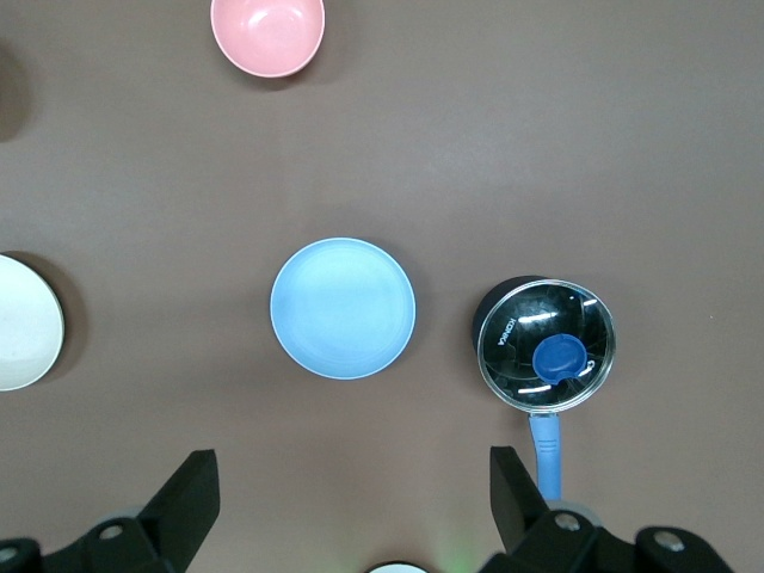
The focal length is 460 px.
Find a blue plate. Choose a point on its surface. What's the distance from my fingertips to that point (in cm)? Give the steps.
Where the fingertips would meet: pixel (354, 456), depth ≈ 16.4 cm
Blue plate: pixel (343, 308), depth ≈ 65.2 cm
Forward = object depth - fingertip depth = 65.2 - 16.4 = 48.8 cm
Right of the fingertips ≈ -4.8 cm
Down from the fingertips ≈ -3.1 cm
Distance = √(forward² + right² + down²) = √(48.8² + (-4.8)² + (-3.1)²) = 49.1 cm
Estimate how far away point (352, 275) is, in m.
0.644
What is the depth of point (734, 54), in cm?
58.8
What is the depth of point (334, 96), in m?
0.609
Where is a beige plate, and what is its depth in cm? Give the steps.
Location: (24, 322)
Opposite edges: (32, 269), (32, 383)
Apparent size = 383 - 269 = 114 px
True size ≈ 15.7 cm
Depth = focal length · true size / apparent size = 460 · 15.7 / 114 = 63.4 cm
